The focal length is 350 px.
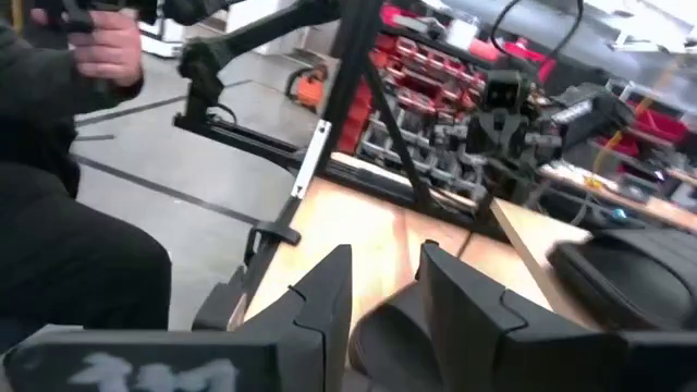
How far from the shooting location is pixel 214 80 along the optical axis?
0.616 meters

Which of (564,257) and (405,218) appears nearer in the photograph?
(564,257)

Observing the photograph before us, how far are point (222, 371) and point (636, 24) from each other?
18.673 feet

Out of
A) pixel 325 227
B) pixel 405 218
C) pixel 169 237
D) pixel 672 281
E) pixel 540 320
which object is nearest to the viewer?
pixel 540 320

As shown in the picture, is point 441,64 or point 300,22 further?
point 441,64

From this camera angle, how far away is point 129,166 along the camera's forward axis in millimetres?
2097

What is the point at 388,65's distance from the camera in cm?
220.6

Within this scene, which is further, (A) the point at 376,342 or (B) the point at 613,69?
(B) the point at 613,69

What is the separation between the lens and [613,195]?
7.136 ft

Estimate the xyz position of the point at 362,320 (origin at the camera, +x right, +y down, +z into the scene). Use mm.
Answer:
(10, 113, 321)

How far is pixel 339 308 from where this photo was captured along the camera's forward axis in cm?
7.3

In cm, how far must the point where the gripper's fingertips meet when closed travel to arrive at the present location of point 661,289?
23.0

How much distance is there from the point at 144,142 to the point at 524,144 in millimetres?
2580

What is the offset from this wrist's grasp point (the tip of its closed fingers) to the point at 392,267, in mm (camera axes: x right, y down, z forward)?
(47, 79, 377)

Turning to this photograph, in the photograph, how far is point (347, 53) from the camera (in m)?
0.570

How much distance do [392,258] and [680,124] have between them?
17.183 feet

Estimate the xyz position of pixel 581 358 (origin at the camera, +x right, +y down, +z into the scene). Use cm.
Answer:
(2.7, 1.9, 4.0)

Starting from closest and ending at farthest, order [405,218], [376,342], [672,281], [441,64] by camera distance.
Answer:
[672,281] → [376,342] → [405,218] → [441,64]

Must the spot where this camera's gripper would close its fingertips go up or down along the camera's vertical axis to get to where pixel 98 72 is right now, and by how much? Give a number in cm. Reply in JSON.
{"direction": "up", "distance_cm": 16.1}

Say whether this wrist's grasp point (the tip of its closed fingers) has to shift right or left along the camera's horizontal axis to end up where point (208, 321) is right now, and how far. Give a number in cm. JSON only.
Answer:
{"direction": "left", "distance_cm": 11.2}

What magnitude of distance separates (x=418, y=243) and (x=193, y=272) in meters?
1.289

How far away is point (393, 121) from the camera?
61.8 cm

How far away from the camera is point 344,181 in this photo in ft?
2.164

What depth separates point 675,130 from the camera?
4.029 metres

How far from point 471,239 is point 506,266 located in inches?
3.11

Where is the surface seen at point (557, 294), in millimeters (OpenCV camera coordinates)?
(148, 71, 251)

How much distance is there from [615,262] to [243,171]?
2.507m
